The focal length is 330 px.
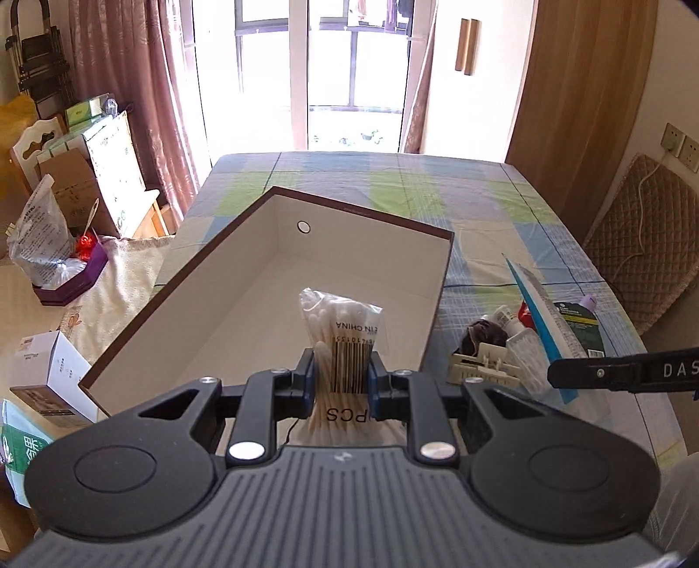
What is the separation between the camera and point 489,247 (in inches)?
21.29

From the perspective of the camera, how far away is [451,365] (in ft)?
1.15

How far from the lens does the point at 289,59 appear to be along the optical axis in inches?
56.53

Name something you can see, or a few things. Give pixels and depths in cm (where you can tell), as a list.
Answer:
- purple tray (74,284): 74.7 cm
- checked cloth (437,184): 69.4 cm
- padded chair (647,245)
- plastic bag (39,245)
- open brown box (371,245): 42.9 cm

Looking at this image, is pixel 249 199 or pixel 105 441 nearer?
pixel 105 441

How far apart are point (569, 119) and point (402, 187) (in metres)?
0.61

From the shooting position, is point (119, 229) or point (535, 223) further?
point (119, 229)

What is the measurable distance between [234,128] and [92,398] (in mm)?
1945

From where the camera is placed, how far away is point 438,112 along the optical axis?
1283 mm

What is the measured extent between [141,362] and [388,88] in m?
1.95

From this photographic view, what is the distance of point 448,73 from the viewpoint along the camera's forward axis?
1.10 m

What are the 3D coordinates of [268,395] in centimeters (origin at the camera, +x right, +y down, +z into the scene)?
(-2.1, 3.2, 8.4)

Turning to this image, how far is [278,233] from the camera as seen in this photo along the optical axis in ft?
1.57

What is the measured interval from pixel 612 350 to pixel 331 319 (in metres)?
0.50

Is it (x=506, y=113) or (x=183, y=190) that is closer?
(x=506, y=113)

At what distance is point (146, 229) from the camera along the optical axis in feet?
4.03

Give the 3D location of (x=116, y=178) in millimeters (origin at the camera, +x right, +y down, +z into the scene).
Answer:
(-886, -393, 1006)

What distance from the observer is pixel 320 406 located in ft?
0.45
